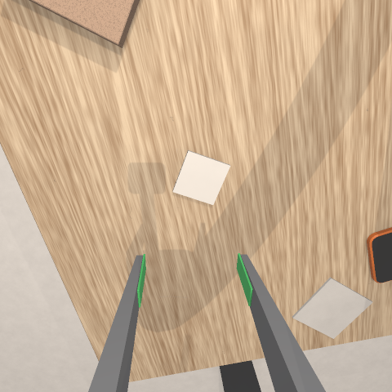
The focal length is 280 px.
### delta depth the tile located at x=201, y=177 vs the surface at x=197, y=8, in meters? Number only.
0.055

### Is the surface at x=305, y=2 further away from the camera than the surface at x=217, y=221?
No.

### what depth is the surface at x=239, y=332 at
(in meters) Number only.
0.413

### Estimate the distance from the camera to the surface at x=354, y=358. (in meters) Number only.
1.764

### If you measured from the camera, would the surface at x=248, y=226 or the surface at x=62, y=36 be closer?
surface at x=62, y=36

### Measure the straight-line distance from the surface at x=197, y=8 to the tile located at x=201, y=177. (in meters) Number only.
0.162

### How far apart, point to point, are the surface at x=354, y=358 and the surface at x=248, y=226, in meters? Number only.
1.907

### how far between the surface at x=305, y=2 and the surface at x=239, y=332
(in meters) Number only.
0.403

